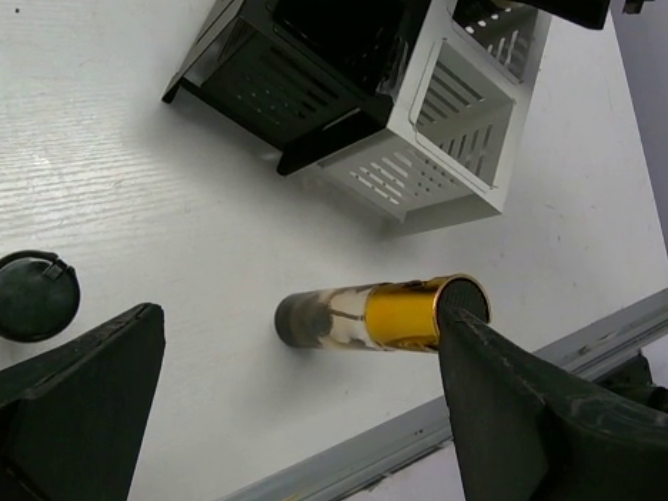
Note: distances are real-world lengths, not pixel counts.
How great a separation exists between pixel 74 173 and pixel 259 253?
140mm

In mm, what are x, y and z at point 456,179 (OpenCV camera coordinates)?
(78, -46, 363)

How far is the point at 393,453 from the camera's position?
0.472 meters

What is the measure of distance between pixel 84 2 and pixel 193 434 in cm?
30.4

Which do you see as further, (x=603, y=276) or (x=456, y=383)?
(x=603, y=276)

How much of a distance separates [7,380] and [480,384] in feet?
0.278

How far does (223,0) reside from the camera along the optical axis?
0.370 meters

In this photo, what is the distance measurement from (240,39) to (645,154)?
67.5 centimetres

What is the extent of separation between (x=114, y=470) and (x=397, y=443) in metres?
0.392

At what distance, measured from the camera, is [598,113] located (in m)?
0.712

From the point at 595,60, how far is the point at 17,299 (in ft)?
2.383

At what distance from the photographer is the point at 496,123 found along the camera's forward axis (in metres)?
0.412

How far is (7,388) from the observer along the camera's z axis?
8.7 cm

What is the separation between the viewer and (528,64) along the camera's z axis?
421 millimetres

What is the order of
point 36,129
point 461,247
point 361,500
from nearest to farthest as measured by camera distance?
1. point 36,129
2. point 361,500
3. point 461,247

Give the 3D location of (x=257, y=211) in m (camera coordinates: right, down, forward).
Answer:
(-0.058, -0.029, 0.427)

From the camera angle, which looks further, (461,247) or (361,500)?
(461,247)

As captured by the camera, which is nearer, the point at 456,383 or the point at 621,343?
the point at 456,383

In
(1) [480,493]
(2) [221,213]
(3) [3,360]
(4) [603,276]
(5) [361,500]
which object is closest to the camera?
(1) [480,493]

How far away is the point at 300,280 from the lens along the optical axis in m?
0.442

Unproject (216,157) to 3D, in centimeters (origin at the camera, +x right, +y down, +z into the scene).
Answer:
(-8.7, -6.9, 41.4)

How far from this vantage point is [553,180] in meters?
0.640

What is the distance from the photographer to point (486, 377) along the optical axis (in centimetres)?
10.5
